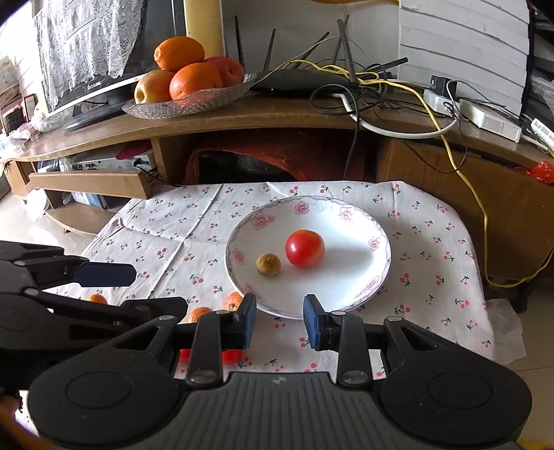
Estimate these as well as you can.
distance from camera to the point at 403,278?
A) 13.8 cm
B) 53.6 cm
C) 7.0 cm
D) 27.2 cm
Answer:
D
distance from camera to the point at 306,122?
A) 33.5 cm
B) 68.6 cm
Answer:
A
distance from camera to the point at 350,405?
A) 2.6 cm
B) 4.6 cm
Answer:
B
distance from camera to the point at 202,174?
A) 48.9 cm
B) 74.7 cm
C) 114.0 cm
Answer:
A
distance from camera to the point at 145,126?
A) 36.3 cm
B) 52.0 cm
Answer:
A
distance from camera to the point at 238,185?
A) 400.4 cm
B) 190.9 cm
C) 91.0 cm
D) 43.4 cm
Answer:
D
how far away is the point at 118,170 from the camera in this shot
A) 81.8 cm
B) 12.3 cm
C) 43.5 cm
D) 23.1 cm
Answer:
C
